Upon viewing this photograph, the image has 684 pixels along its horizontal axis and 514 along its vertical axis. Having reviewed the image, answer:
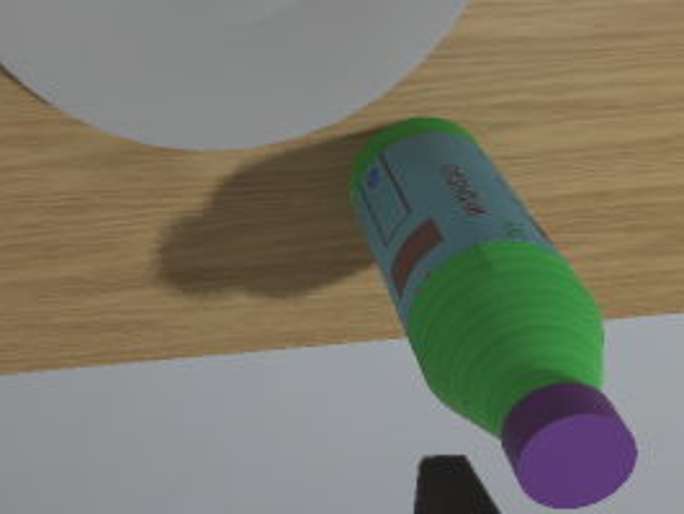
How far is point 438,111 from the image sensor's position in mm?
406

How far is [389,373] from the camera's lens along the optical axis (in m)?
0.464

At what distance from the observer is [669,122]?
425 millimetres

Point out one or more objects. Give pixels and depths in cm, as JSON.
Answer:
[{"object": "bottle", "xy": [492, 309], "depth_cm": 30.1}]

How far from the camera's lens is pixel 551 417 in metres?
0.271

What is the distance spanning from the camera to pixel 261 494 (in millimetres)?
485

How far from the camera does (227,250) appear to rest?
42.0 centimetres

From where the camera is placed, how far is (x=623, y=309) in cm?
46.6
